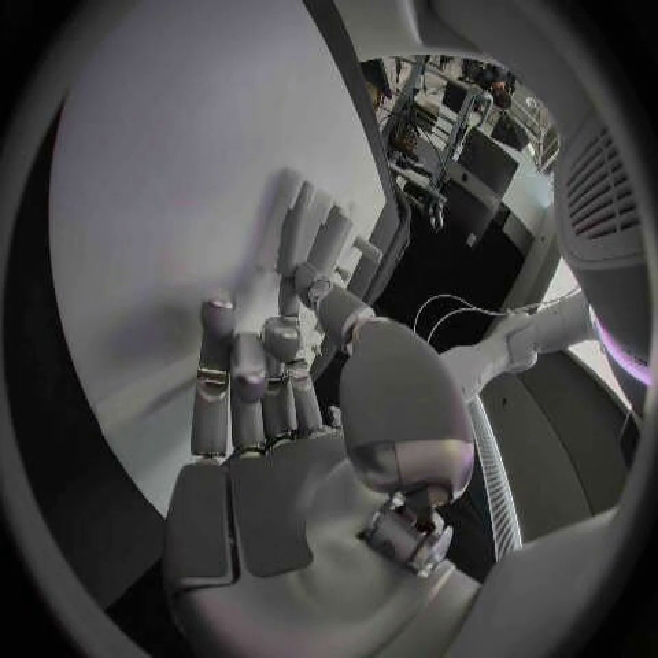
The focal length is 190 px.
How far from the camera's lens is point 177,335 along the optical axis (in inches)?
3.51

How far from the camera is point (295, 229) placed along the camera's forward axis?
0.12 meters

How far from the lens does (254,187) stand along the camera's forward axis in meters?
0.09

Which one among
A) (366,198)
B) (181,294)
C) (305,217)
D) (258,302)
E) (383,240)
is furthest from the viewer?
(383,240)

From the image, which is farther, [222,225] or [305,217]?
[305,217]

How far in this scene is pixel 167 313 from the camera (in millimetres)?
77

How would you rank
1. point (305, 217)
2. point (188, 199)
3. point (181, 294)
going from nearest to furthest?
point (188, 199)
point (181, 294)
point (305, 217)

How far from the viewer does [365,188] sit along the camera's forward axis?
20.6 cm

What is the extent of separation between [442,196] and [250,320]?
1080mm

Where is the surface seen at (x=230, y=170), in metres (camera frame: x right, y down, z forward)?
(-0.045, -0.061, 0.070)

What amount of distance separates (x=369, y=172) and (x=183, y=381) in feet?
0.84

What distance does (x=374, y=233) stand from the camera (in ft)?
1.27

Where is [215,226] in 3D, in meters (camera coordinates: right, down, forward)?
(-0.056, -0.042, 0.080)

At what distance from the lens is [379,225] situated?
376mm

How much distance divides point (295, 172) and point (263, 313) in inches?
3.89

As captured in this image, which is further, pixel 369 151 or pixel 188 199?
pixel 369 151

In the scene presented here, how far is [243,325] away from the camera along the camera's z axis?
143 mm

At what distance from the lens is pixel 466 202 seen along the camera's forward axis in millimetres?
793

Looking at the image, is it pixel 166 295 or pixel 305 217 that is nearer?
pixel 166 295

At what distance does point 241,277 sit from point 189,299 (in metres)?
0.04

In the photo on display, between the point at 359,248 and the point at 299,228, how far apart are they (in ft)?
0.49

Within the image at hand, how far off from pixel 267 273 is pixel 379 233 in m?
0.37

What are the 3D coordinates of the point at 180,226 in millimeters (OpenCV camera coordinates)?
(-65, -37, 63)
